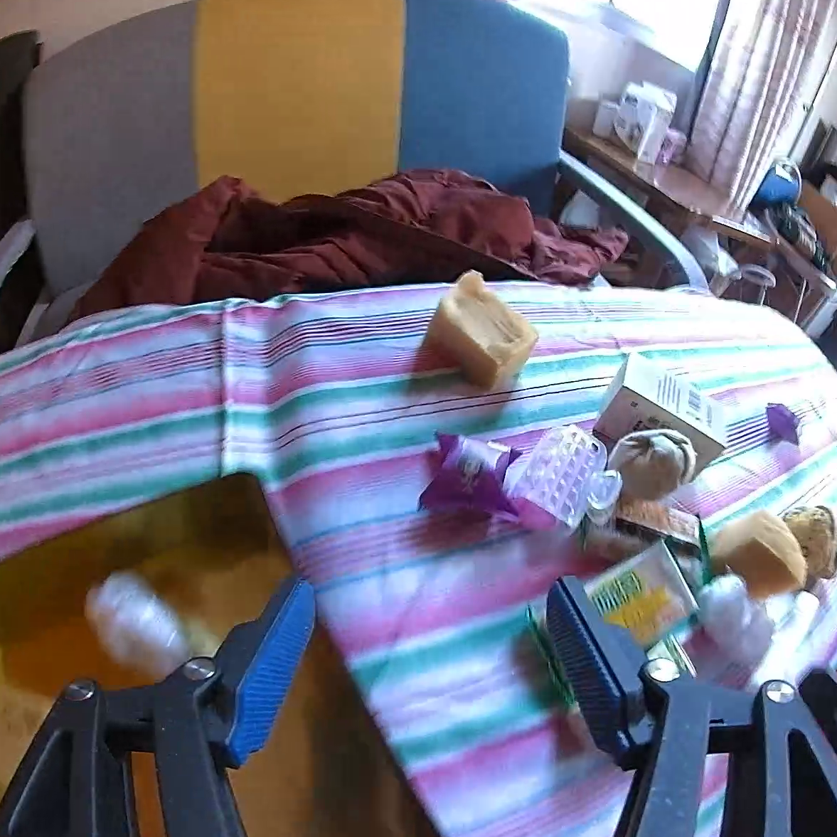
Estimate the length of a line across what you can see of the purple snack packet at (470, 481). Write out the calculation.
Actual size ≈ 4.1 cm
Edge pixels: (467, 509), (476, 440)
Size in pixels = √((476 − 467)² + (509 − 440)²) = 70 px
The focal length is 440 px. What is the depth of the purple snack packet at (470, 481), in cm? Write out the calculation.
Depth = focal length × actual size ÷ size in pixels = 440 × 4.1 ÷ 70 = 25.8 cm
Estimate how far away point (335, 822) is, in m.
0.159
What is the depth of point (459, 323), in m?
0.295
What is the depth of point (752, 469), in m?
0.336
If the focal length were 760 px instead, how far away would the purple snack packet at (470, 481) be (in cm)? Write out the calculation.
Depth = focal length × actual size ÷ size in pixels = 760 × 4.1 ÷ 70 = 44.5 cm
